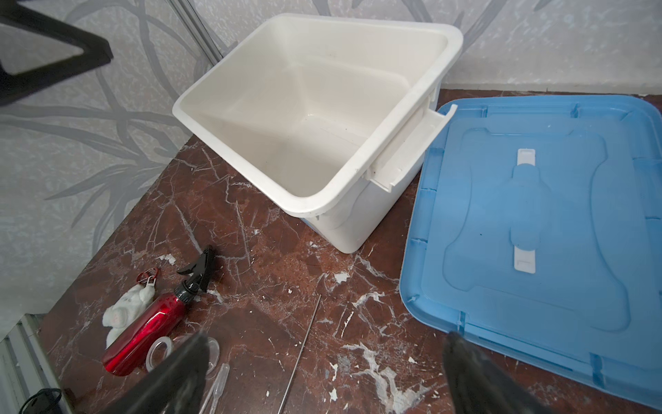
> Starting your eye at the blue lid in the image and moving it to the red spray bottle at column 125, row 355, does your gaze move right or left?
left
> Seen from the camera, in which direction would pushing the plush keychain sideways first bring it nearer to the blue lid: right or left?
right
